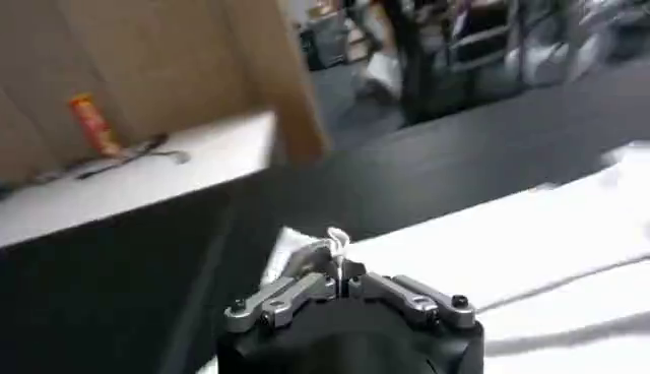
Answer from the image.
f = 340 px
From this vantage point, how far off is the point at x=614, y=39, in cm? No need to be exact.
277 cm
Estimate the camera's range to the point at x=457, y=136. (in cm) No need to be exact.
52 cm
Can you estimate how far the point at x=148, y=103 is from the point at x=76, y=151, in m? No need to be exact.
0.37 m
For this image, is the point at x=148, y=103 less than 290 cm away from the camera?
yes
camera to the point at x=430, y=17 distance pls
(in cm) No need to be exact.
228 cm
